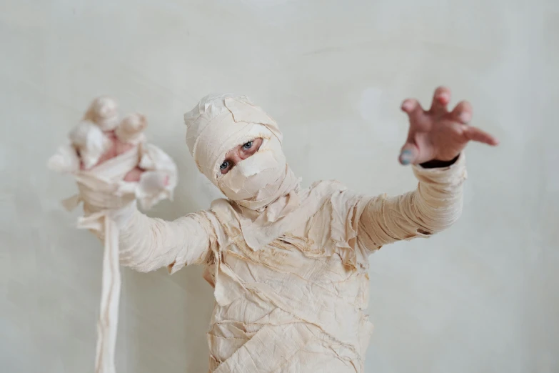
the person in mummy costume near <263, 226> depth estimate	60.4 inches
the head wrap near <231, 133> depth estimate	56.6 inches
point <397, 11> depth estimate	71.5 inches
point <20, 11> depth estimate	68.5 inches
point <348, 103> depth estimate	72.0 inches
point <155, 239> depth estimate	55.1 inches
